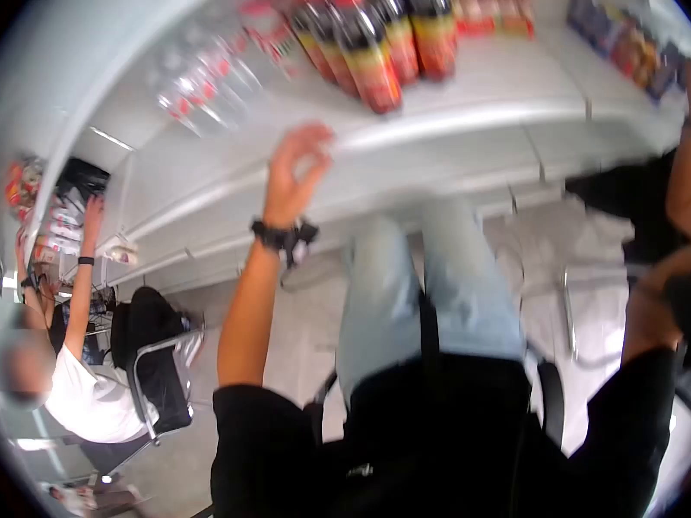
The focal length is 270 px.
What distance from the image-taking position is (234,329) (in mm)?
343

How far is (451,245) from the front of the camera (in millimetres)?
503

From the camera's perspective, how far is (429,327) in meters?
0.45

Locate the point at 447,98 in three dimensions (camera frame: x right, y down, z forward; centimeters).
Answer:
(16.4, -26.1, 35.1)

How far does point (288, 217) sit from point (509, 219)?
922 millimetres

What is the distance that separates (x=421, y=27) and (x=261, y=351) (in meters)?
0.53

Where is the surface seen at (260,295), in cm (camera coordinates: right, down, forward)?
(-11.8, 5.2, 35.4)

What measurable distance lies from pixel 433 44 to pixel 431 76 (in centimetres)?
7.3

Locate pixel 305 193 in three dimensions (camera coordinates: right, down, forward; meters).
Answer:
(-0.050, -0.081, 0.321)

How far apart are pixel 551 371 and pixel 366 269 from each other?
0.44 metres

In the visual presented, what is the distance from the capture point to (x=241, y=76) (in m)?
0.41

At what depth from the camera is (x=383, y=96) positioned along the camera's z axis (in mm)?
306

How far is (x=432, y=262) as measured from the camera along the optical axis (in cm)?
54.2

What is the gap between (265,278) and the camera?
0.35 m

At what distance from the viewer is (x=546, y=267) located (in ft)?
2.95

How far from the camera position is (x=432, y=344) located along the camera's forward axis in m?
0.42

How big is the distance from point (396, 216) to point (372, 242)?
3.13 inches
